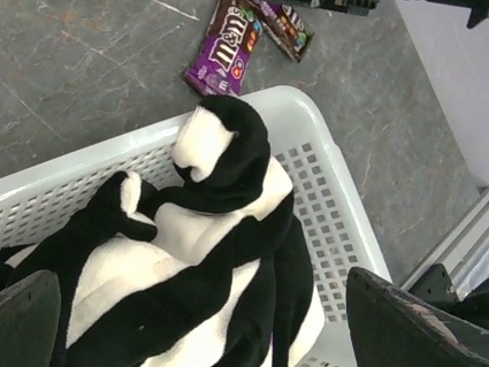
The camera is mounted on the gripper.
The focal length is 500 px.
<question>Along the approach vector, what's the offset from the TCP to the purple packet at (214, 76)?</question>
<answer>roughly 317 millimeters</answer>
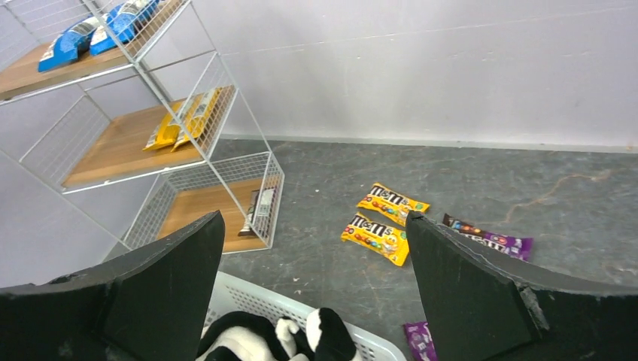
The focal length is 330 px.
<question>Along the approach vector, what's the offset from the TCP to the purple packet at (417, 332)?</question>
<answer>roughly 39 millimeters</answer>
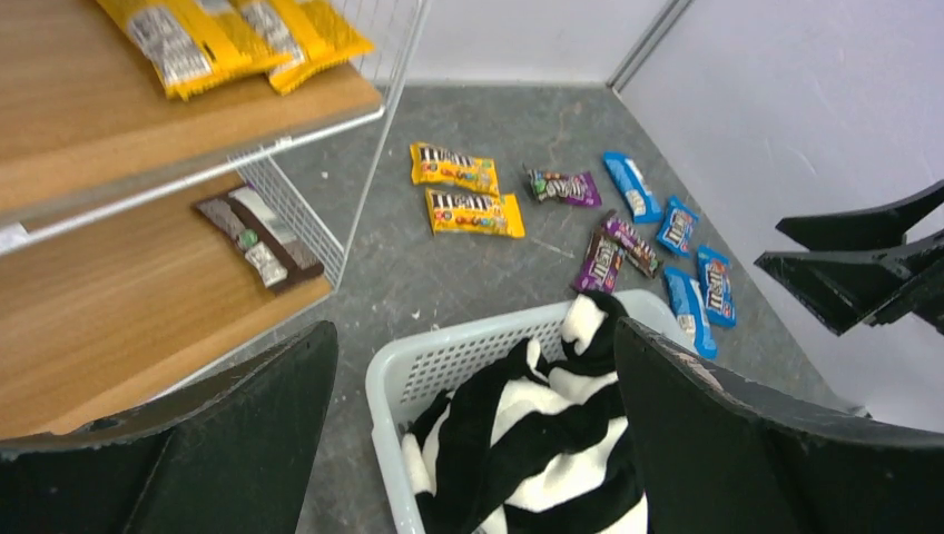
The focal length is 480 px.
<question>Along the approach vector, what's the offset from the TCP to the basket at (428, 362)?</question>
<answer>roughly 120 millimeters</answer>
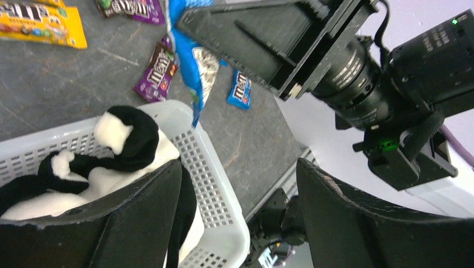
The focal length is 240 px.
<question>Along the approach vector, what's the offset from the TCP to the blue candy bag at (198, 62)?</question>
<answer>roughly 62 millimeters</answer>
